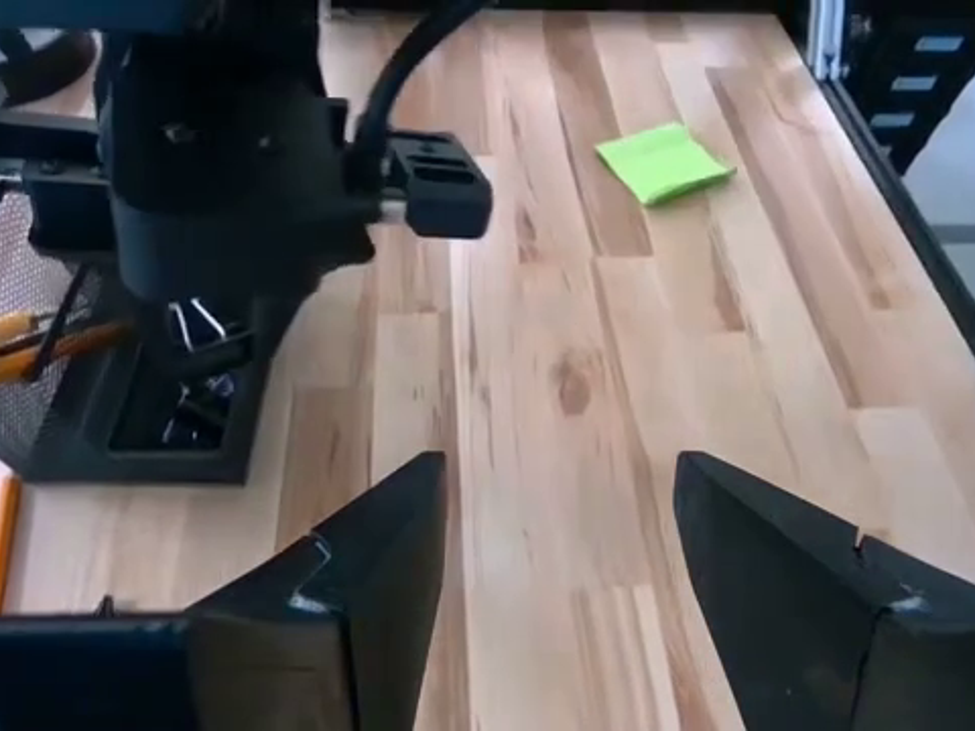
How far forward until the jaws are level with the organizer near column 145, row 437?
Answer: About 0.197 m along the axis.
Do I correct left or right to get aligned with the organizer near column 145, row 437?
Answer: Left, that's it.
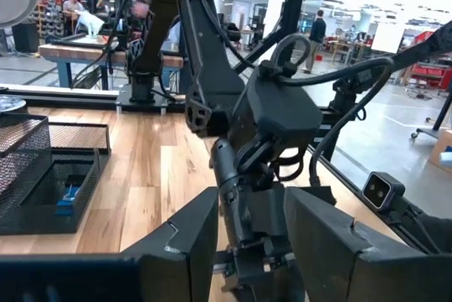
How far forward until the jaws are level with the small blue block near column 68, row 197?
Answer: About 0.214 m along the axis.
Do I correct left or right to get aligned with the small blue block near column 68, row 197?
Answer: Left, that's it.
